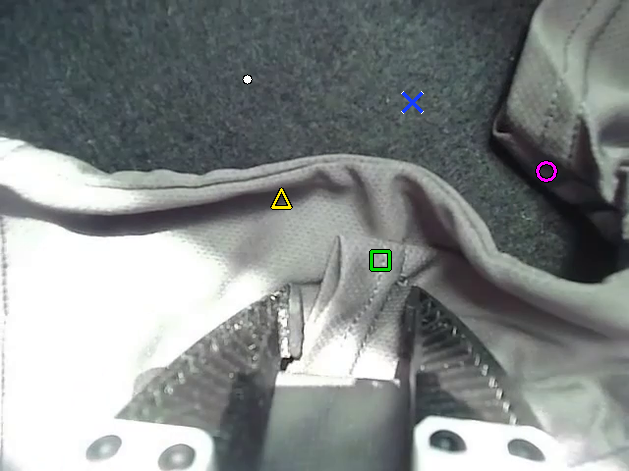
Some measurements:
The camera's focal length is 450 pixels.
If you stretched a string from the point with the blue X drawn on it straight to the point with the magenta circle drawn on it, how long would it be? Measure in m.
About 0.046 m.

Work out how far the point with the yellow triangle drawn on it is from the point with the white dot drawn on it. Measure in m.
About 0.039 m.

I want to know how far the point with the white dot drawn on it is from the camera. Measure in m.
About 0.140 m.

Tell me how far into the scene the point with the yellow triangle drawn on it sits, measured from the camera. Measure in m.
About 0.143 m.

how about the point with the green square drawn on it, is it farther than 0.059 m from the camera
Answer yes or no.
Yes.

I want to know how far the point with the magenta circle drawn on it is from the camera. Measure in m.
About 0.137 m.

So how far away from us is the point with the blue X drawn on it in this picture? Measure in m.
About 0.137 m.

